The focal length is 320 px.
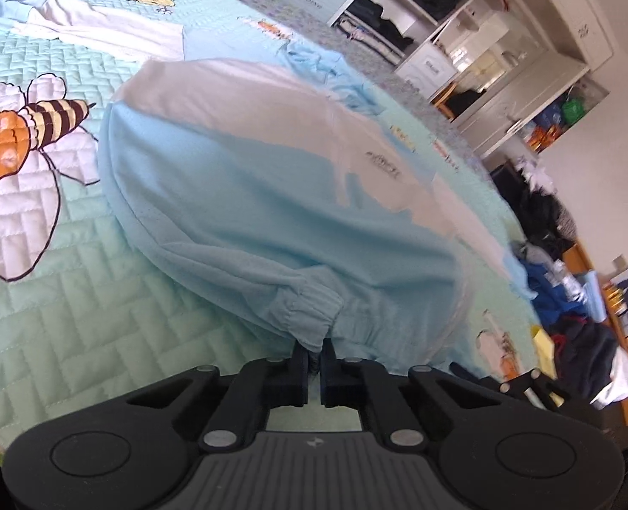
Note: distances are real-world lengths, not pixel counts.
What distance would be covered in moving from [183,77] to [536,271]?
0.837 meters

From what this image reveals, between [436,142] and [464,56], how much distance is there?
2671 mm

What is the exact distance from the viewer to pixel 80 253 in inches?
5.36

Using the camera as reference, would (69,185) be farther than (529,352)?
No

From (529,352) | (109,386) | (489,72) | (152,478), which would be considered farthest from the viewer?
(489,72)

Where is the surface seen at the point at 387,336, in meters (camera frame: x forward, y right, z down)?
(0.200, 0.048, 0.053)

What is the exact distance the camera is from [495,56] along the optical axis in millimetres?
2568

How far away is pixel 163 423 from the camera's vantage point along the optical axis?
59 mm

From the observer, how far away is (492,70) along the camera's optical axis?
273.2cm

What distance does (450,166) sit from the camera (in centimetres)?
78.7

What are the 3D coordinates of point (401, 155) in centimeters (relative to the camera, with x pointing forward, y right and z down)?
(51.0, 14.9, -17.1)

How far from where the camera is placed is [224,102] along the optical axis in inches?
11.23

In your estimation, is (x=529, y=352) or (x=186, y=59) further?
(x=529, y=352)

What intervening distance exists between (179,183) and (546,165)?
3.000 metres

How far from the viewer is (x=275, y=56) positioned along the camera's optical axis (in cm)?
47.2

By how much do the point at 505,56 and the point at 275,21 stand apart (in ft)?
10.552

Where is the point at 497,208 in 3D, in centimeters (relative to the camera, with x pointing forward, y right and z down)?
(93.2, 61.3, -16.2)

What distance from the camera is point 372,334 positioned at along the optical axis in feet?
0.647

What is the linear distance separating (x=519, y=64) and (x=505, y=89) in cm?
45.1

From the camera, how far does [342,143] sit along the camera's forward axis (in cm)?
38.8

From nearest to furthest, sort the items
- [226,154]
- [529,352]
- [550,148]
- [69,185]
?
[69,185] → [226,154] → [529,352] → [550,148]

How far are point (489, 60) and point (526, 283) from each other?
3322 millimetres

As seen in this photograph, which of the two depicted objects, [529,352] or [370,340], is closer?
[370,340]
